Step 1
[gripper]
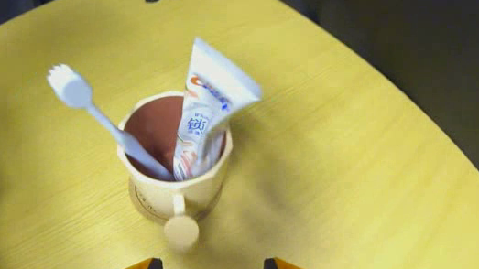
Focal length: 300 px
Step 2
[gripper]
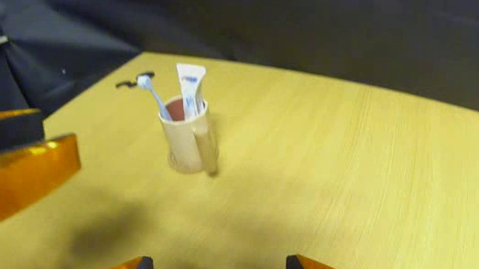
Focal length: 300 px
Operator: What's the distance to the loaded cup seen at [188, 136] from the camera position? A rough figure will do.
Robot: About 423 mm.
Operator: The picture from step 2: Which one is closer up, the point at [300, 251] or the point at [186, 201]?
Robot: The point at [300, 251].
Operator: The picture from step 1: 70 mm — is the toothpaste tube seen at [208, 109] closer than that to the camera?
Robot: Nope.
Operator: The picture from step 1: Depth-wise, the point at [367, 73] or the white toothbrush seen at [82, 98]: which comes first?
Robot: The white toothbrush seen at [82, 98].
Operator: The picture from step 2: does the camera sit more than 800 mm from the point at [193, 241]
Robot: Nope.
